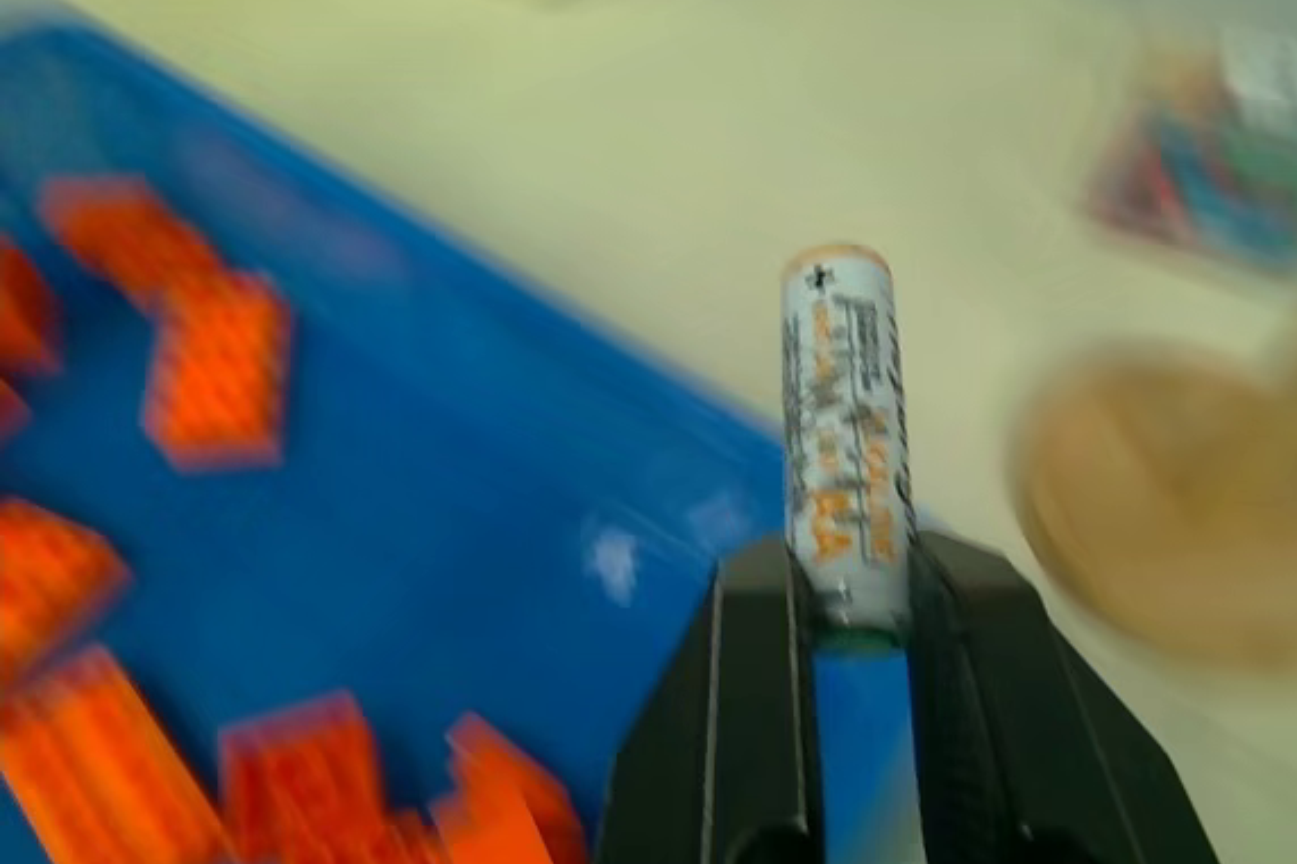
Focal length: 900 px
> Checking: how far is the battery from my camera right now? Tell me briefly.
Relative to the camera, the battery sits at a depth of 10.1 cm.
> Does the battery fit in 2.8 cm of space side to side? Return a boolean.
true
